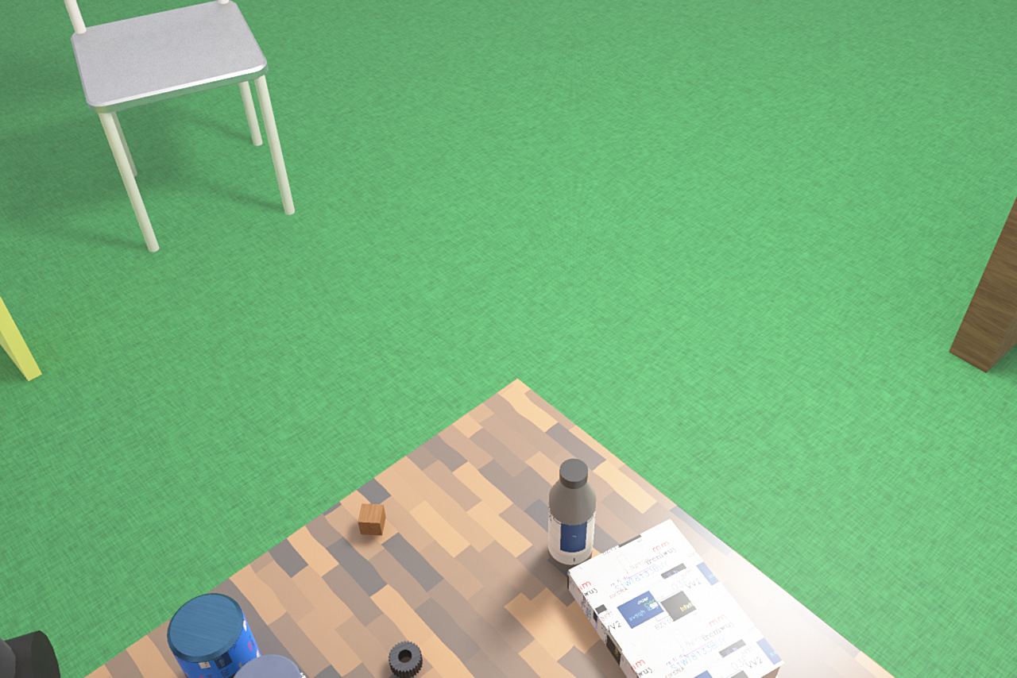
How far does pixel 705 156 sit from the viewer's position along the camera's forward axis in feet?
9.463

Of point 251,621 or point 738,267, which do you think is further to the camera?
point 738,267

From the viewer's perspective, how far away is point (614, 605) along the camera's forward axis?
1.033 meters

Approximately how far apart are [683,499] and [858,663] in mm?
996

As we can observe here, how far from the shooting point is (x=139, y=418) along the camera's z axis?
2.202 meters

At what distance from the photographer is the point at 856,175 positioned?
280.2 cm

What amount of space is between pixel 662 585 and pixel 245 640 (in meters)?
0.439

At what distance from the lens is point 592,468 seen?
1205 mm

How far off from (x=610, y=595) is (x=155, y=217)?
211.2 centimetres

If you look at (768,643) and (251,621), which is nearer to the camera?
(768,643)

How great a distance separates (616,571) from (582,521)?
76 mm

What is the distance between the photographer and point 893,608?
6.006 ft

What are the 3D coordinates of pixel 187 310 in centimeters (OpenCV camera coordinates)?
(-81.5, -7.2, 245.3)

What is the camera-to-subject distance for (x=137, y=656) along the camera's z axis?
1.041m

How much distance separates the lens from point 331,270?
8.373 feet

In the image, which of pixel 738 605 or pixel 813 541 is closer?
pixel 738 605

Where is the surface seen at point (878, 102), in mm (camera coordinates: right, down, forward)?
(1177, -752, 3070)
